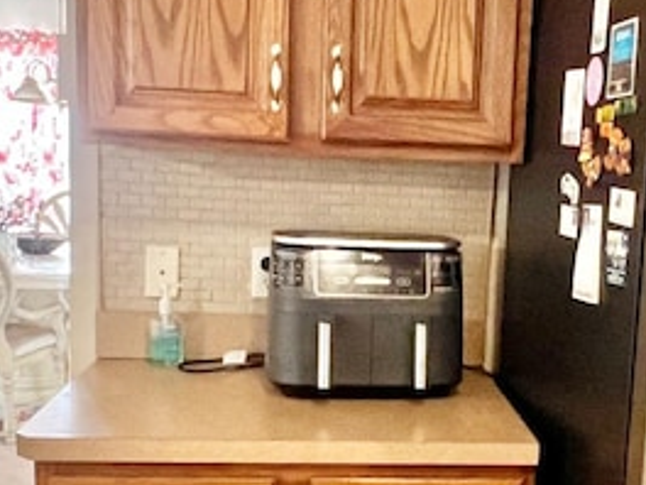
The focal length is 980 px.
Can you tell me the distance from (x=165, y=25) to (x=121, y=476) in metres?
0.79

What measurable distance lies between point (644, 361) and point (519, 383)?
0.67 meters

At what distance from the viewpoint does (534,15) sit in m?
1.89

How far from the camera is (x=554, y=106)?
67.6 inches

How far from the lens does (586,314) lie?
1.49 meters

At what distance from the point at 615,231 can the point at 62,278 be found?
384cm

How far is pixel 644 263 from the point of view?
1243mm

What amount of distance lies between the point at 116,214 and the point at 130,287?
6.2 inches

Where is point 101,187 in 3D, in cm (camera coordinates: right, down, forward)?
(-46, -11, 217)

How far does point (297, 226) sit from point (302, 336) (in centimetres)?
41

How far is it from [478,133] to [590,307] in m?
0.50

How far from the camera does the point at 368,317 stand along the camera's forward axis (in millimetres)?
1809

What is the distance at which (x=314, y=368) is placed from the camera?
5.92ft

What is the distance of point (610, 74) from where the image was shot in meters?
1.42

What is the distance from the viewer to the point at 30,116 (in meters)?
6.93

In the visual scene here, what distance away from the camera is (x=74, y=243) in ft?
7.15

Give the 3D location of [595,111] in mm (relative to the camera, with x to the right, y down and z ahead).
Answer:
(415, -200, 1471)

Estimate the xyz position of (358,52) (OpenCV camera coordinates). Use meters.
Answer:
(0.07, -0.34, 1.83)

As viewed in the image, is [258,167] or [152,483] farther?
[258,167]

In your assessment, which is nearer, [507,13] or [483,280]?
[507,13]
